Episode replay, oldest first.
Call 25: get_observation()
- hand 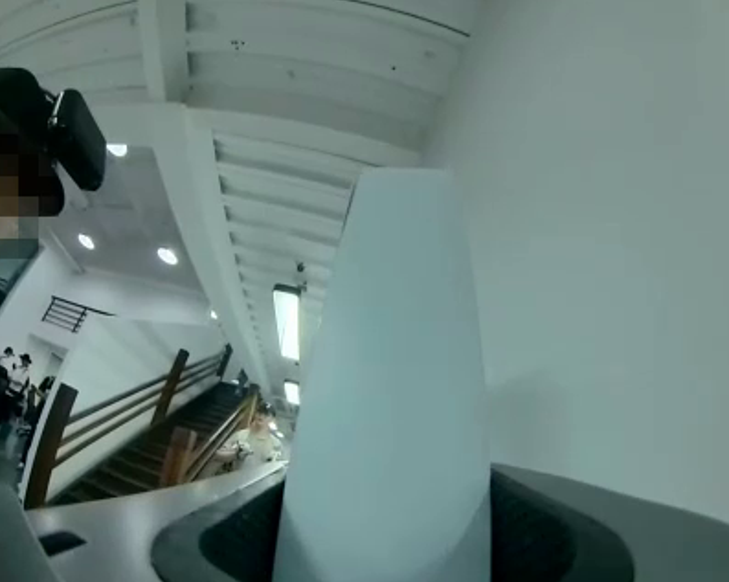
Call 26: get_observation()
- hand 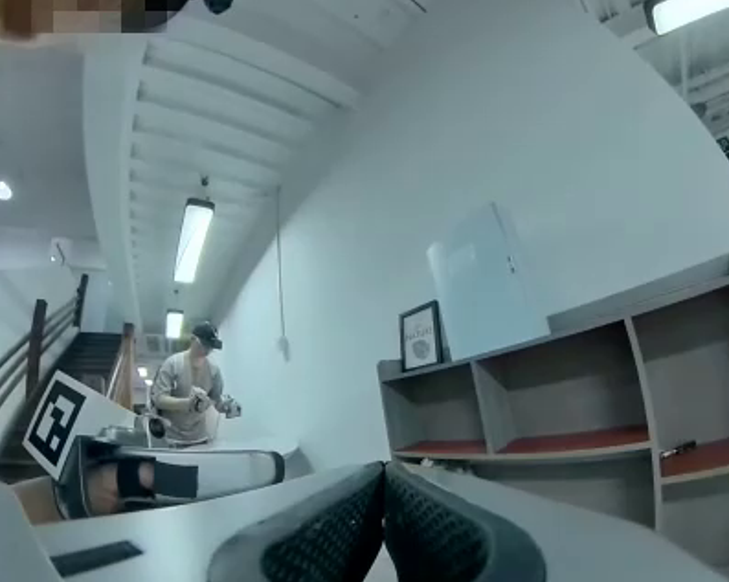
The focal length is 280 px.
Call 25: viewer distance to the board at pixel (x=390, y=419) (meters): 0.082
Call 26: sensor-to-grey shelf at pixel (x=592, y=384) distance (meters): 0.444
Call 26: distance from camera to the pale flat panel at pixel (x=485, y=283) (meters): 0.579
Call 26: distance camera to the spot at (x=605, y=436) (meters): 0.363
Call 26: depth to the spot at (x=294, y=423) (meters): 1.470
